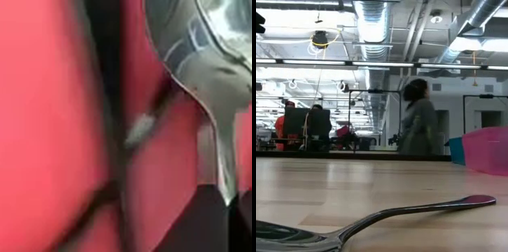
what depth is the spot at pixel (107, 152) at Answer: 5.8 inches.
What is the Euclidean distance between the spot at pixel (21, 142) and the spot at pixel (76, 126)? Answer: 0.6 inches.
Give me the range from the camera to the spot at pixel (76, 126). Answer: 5.8 inches.
Give me the range from the camera to the spot at pixel (165, 3). Answer: 4.5 inches.
Camera distance of the spot at pixel (21, 142)? Answer: 5.7 inches.
What depth would a depth sensor at the camera report for the spot at pixel (105, 188)? Answer: 5.8 inches.
I'm trying to tell which is farther from the camera, the spot at pixel (241, 18) or the spot at pixel (92, 49). Answer: The spot at pixel (92, 49).
